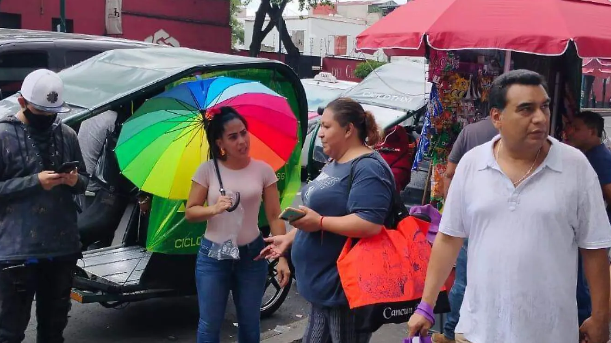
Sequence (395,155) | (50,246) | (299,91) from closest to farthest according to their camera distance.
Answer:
1. (50,246)
2. (299,91)
3. (395,155)

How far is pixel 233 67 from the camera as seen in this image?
5.67 metres

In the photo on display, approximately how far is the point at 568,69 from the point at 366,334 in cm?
479

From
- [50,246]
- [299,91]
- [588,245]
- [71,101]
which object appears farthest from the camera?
[299,91]

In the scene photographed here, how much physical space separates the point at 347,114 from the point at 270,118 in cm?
118

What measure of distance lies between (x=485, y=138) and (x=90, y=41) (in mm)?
6243

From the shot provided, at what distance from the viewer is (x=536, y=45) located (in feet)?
19.0

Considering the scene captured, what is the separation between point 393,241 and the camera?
3706 millimetres

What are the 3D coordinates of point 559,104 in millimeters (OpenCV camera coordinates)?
(2418, -637, 7677)

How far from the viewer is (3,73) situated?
893cm

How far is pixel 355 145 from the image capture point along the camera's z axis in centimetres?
386

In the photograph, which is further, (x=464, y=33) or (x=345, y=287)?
(x=464, y=33)

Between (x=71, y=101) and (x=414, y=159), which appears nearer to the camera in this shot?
(x=71, y=101)

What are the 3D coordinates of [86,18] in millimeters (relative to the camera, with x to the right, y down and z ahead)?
(-8132, -5679, 29047)

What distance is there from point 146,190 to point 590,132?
3.23m

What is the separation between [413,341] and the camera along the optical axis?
3.42 meters

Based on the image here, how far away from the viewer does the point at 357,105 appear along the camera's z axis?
12.7 ft

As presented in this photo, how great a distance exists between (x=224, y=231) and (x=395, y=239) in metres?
1.09

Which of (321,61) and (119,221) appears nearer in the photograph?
(119,221)

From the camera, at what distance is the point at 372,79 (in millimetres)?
11427

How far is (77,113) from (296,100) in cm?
211

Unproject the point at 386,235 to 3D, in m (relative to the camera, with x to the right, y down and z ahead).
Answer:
(0.38, 0.30, 3.72)

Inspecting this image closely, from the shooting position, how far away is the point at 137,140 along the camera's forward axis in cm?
467
